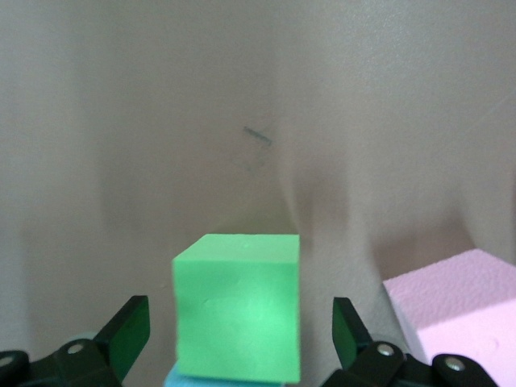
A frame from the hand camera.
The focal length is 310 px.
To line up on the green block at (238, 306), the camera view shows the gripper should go up.
